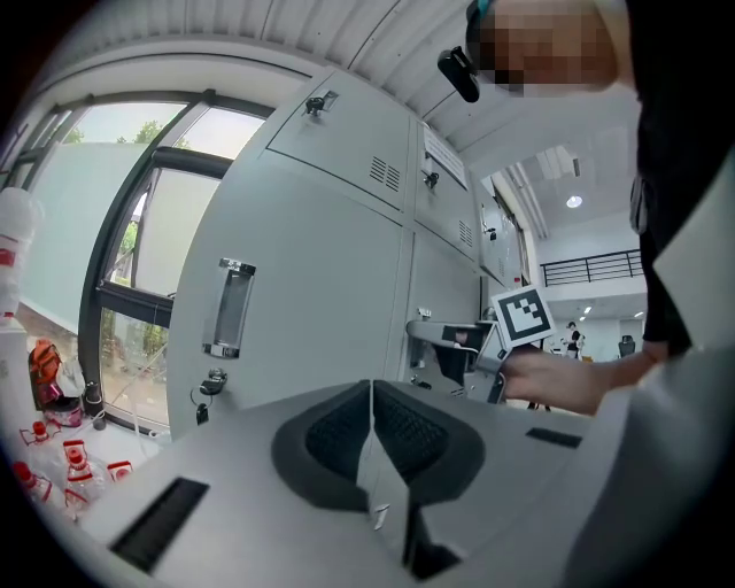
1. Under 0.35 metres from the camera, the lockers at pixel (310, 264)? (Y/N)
Y
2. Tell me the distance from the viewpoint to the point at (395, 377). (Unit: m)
0.272 metres
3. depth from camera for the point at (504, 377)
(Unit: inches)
6.8 inches
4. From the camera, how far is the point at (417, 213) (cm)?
34.3 centimetres
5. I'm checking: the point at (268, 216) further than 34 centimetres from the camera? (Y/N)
N
